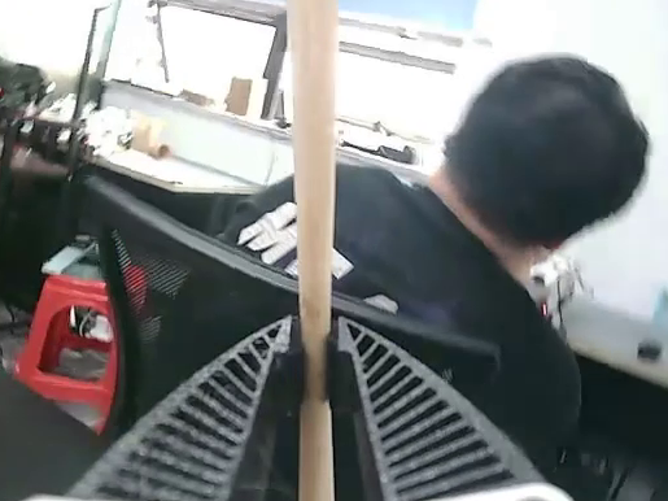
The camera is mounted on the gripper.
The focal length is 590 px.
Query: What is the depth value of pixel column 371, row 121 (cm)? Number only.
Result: 215
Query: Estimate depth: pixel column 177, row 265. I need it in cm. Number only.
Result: 58
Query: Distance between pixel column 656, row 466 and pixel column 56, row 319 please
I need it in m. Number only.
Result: 1.55
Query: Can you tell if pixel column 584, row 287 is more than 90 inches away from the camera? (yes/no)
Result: no
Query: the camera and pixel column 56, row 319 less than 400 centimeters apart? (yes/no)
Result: yes
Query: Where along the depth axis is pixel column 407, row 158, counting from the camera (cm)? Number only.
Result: 204
